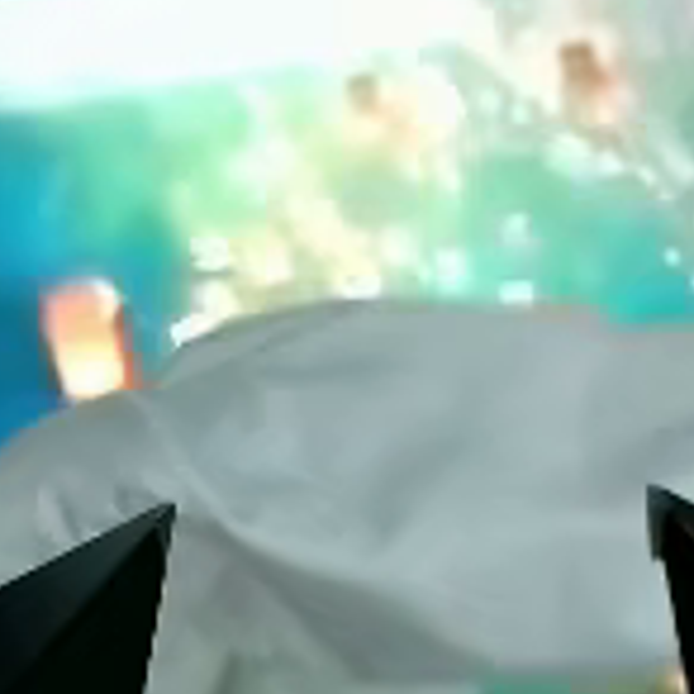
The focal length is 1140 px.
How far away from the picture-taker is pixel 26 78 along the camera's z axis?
408 mm

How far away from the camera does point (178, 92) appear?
1.389ft

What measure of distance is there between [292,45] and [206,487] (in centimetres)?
17.0

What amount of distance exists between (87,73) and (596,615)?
0.287 m

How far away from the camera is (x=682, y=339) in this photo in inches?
18.78

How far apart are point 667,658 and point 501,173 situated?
0.210 m

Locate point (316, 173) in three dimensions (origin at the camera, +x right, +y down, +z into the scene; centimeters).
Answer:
(-1.2, -6.6, 43.5)

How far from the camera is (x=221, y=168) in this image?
1.393 feet

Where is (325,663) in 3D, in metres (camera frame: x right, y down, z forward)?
(-0.008, 0.116, 0.417)

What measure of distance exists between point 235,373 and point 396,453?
69 millimetres

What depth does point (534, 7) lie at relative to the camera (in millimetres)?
472

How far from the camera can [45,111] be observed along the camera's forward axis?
408 millimetres

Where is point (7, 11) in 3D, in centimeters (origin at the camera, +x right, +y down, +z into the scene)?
(-12.0, -11.8, 40.9)

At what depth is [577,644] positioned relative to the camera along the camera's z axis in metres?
0.455

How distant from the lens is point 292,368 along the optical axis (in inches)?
16.82

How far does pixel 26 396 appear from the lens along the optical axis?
396mm

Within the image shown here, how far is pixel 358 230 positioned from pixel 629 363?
127 millimetres

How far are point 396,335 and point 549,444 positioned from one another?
0.252ft
